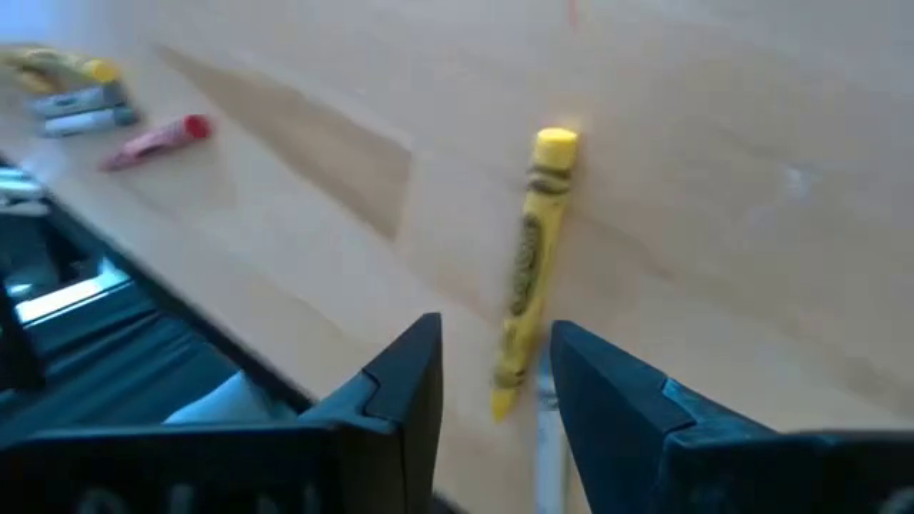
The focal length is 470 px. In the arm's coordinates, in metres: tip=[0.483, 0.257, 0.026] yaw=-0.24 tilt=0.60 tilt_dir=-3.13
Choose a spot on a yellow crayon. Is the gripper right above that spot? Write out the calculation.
Yellow crayon: at (527, 267)
Where the gripper would land: (541, 302)
Error right in the picture: about -0.004 m
Error up in the picture: about 0.009 m
Picture right, in the arm's axes = (cos(yaw), sin(yaw)) = (cos(-0.24), sin(-0.24)) = (0.971, -0.238)
Picture up, in the arm's axes = (-sin(yaw), cos(yaw)) = (0.238, 0.971)
Move = error right * picture right + error up * picture up = -0.004 * (0.971, -0.238) + 0.009 * (0.238, 0.971) = (-0.002, 0.010) m
Target = tip + move = (0.483, 0.257) + (-0.002, 0.010) = (0.481, 0.267) m
Distance to move = sqrt((-0.002)^2 + 0.010^2) = 0.010 m
Lined up (within 0.02 m)? 0.010 < 0.02, so yes
